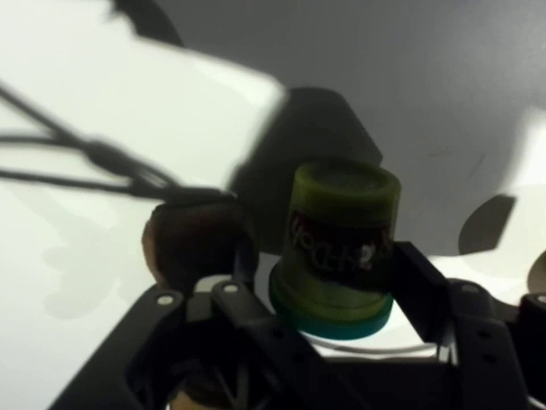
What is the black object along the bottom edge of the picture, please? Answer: A gripper's jaws
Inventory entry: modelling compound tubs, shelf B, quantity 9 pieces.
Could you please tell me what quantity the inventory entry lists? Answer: The entry lists a quantity of 9 pieces.
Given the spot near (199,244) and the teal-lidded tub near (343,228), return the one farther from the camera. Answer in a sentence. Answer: It would be the spot near (199,244).
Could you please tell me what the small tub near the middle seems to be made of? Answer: It seems to be made of plastic.
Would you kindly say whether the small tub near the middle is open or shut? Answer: The tub is shut, with its lid on.
